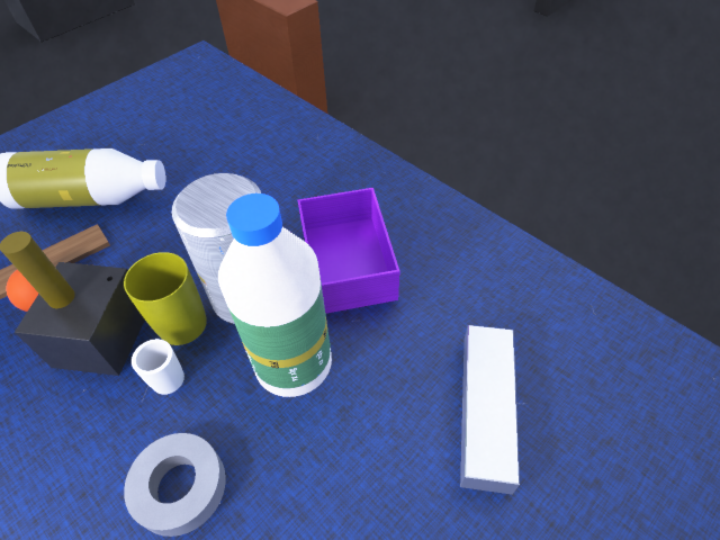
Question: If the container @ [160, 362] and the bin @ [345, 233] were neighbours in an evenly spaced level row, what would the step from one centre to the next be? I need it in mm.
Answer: 188 millimeters.

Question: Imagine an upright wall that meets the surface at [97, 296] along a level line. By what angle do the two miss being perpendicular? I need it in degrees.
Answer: 0°.

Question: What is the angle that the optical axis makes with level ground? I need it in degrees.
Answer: 52°.

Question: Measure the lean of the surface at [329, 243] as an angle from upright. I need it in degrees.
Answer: 90°.

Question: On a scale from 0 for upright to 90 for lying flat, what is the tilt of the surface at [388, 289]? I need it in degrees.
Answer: 0°.

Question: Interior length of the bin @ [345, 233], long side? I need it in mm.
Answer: 100 millimeters.

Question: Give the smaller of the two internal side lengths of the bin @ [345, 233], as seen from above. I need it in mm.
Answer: 69 millimeters.

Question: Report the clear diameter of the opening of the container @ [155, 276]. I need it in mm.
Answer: 46 millimeters.

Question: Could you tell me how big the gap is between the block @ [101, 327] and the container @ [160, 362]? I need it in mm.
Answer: 27 millimeters.

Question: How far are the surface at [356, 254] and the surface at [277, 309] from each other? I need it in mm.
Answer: 192 millimeters.

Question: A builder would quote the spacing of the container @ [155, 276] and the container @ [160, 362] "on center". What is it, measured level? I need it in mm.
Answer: 53 millimeters.

